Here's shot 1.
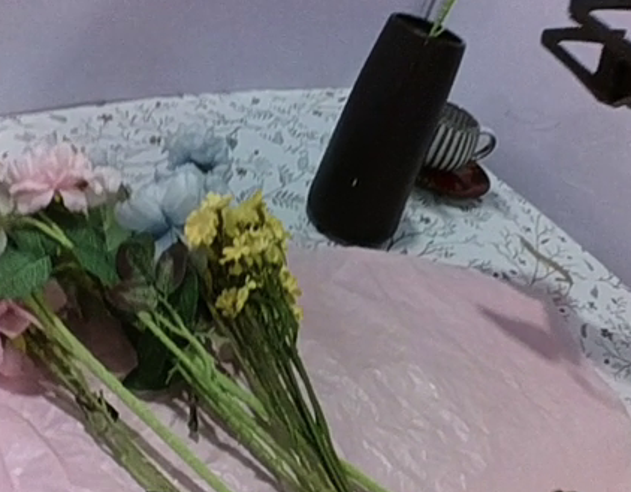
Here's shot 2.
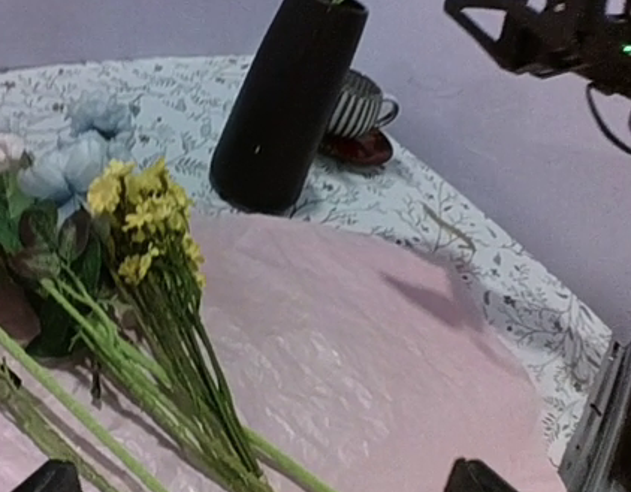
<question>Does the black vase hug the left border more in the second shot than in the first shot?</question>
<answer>yes</answer>
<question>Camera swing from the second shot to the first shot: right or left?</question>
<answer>left</answer>
